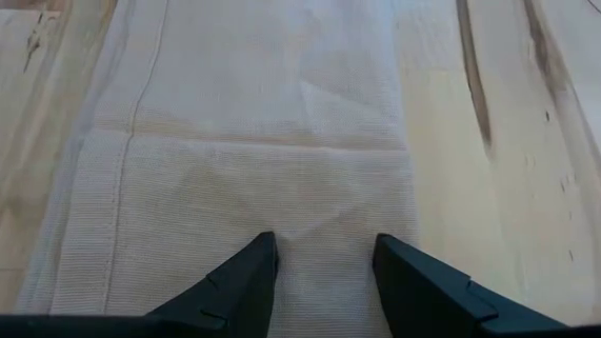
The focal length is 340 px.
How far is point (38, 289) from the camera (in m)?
0.099
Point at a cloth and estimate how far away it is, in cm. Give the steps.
Location: (241, 130)
Endpoints: (54, 189), (412, 189)
Apparent size = 412 - 54 = 358 px
True size ≈ 11.8 cm
Depth = focal length * true size / apparent size = 340 * 11.8 / 358 = 11.2 cm
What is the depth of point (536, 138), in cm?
12.3
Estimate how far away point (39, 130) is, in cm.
11.9
